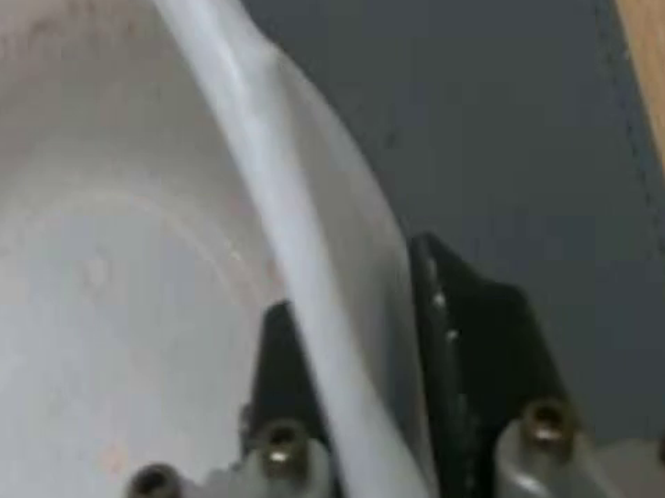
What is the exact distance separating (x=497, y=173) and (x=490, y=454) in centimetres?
7.6

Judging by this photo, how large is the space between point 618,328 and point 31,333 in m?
0.154

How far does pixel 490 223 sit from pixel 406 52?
0.038m

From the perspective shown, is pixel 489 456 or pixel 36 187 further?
pixel 36 187

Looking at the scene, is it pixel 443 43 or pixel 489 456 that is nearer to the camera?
pixel 489 456

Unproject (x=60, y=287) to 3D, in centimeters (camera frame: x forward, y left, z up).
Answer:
(18.9, 7.6, -0.8)

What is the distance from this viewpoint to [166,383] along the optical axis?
184 millimetres

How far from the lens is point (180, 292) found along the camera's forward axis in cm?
18.3

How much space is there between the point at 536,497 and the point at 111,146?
13.5 centimetres

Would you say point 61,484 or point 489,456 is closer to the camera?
point 489,456

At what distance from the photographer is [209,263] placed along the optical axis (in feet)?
0.593

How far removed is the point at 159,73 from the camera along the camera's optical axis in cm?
17.4

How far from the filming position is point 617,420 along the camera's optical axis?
0.158 metres

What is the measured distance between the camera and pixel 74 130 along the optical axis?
0.184m

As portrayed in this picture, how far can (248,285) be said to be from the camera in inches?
7.03

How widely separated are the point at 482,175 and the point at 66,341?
0.118 meters

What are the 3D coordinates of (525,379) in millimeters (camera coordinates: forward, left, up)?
(104, -29, -15)

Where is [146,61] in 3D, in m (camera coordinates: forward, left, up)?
(0.174, 0.048, 0.036)

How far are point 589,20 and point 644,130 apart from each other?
0.022 metres

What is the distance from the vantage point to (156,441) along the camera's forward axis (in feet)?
0.606

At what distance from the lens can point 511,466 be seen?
0.091 m
